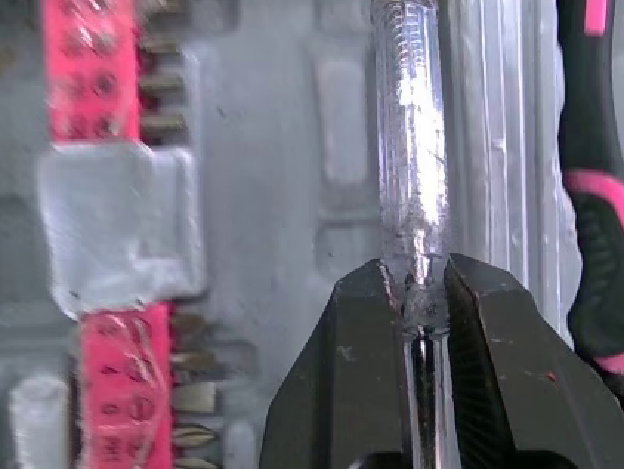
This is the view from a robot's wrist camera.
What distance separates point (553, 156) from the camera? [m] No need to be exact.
0.11 metres
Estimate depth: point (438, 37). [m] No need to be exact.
0.11 metres
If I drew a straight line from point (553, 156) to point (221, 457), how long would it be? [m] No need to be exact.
0.09 metres
